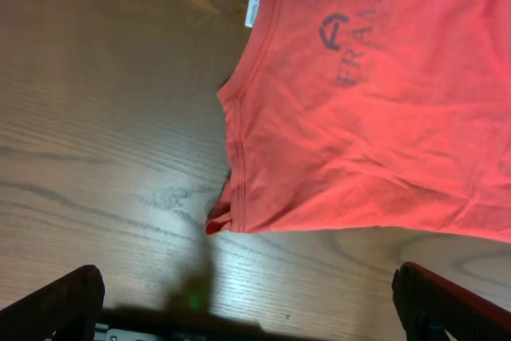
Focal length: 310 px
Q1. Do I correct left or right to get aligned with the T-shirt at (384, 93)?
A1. Right.

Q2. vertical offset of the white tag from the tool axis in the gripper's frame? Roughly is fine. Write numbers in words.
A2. Up by three inches.

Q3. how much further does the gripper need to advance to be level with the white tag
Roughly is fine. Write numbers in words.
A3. Eleven inches.

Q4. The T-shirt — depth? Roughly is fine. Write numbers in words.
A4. Fourteen inches.

